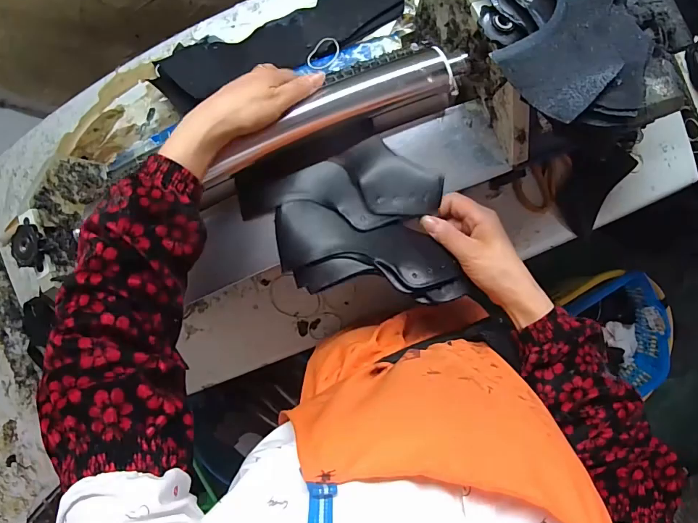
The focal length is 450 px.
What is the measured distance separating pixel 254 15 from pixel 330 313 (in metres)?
0.45

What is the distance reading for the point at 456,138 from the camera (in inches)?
17.37

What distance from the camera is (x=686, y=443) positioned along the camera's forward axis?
1369 millimetres

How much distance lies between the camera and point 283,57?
542 mm

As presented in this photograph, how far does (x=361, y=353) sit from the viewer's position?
45.1 cm

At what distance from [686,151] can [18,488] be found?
4.135 ft

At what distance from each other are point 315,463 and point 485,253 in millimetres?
260

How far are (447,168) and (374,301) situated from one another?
24.5 centimetres

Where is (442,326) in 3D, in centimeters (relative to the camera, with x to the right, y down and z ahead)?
(10.7, 7.3, 49.3)

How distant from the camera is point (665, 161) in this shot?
60.1cm

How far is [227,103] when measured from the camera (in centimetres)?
34.6

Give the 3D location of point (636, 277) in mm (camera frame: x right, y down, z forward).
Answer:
(795, 30, 1043)

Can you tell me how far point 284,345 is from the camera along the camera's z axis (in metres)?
0.63

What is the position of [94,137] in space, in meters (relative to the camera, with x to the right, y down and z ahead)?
(-0.381, -0.193, 0.575)

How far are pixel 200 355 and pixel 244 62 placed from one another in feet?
1.40

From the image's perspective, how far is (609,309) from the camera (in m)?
1.16

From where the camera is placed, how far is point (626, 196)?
612 mm
